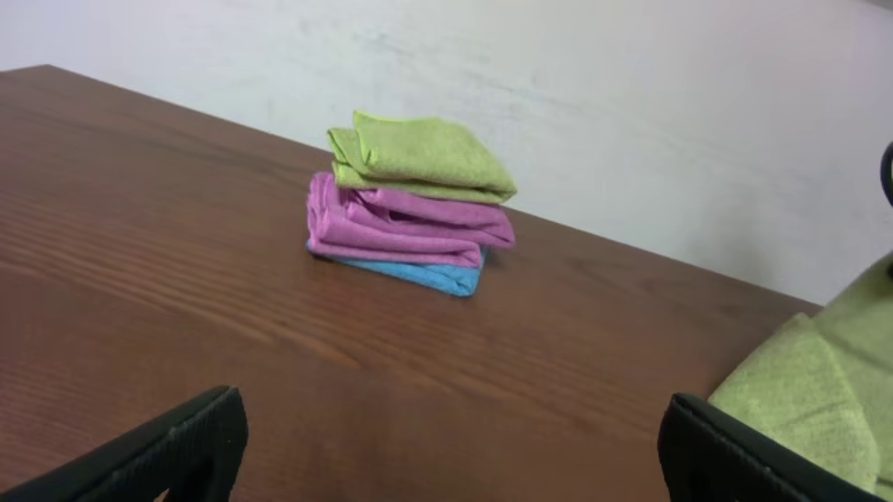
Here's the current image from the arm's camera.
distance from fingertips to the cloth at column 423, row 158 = 31.3 cm.
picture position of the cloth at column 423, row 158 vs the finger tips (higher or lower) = Higher.
